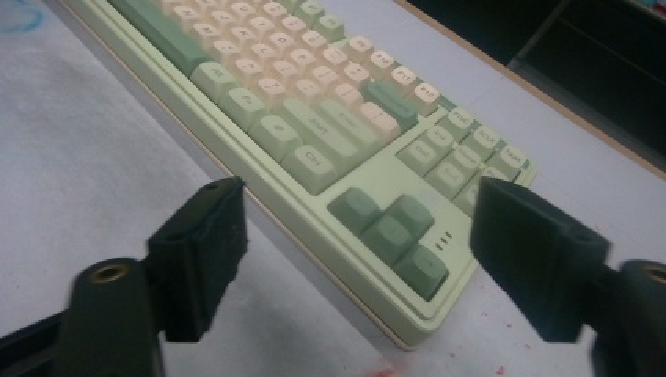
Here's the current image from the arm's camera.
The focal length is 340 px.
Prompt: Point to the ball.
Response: No ball in view, so I can't say.

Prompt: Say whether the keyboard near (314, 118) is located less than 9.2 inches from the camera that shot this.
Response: yep

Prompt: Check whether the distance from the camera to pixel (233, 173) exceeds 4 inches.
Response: yep

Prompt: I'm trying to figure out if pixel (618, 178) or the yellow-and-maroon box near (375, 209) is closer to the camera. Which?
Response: The camera can't see the yellow-and-maroon box from here.

